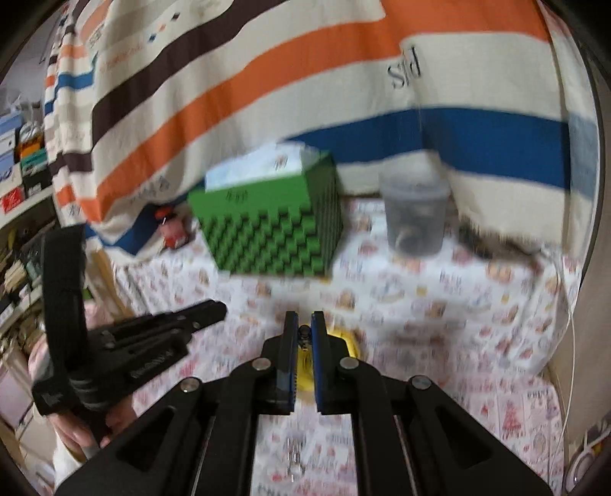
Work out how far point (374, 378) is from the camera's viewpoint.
7 centimeters.
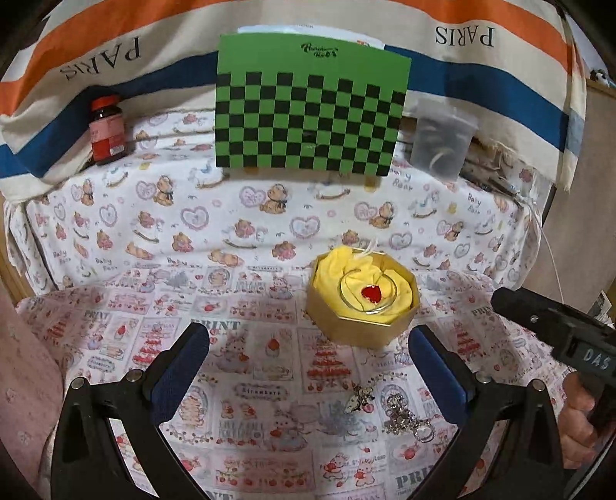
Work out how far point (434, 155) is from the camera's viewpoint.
26 centimeters.
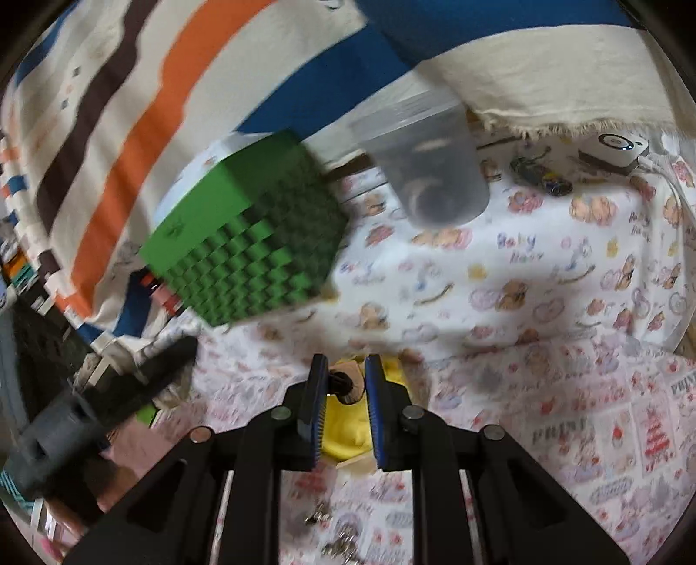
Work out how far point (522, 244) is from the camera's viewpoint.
16 centimeters.
